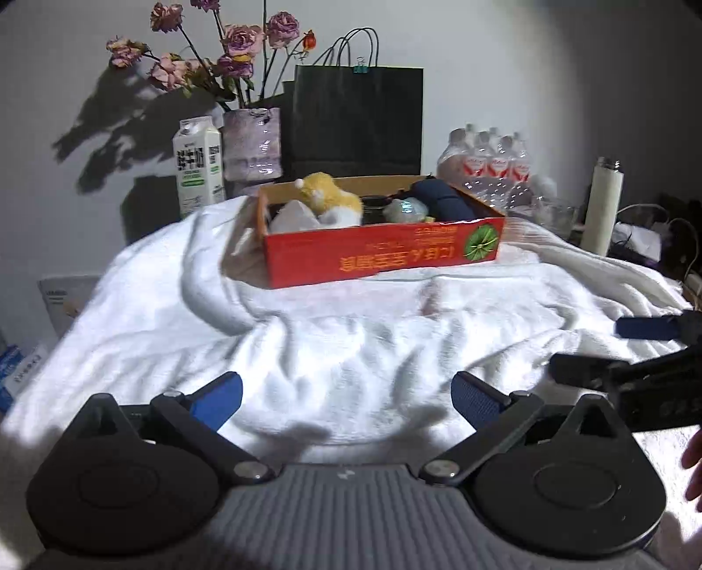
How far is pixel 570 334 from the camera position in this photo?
25.5cm

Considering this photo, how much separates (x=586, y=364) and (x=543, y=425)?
76mm

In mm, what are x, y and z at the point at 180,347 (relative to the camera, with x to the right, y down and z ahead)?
(-153, 49, 271)

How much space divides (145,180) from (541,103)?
1.007 metres

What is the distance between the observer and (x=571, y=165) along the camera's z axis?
0.679 metres

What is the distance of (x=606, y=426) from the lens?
0.063 meters

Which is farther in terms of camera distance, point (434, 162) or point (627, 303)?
point (434, 162)

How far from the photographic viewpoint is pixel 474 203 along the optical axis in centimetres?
47.3

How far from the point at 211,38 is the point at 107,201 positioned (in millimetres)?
504

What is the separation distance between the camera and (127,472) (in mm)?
49

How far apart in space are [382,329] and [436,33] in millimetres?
683

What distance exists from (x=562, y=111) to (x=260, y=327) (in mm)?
869

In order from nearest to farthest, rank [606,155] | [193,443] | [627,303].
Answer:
[193,443]
[627,303]
[606,155]

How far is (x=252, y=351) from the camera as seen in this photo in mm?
241

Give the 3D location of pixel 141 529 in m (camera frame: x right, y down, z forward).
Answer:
(-0.035, 0.040, 0.036)

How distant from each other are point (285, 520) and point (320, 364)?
21.2 cm

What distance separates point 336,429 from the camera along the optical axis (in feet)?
0.668

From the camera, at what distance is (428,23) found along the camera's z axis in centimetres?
52.6

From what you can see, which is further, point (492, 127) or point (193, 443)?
point (492, 127)

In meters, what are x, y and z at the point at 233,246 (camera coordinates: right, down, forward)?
(-0.165, -0.068, 0.450)

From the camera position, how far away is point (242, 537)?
0.132ft

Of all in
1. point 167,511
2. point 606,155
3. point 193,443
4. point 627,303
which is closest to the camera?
point 167,511

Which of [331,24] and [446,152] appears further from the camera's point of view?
[446,152]
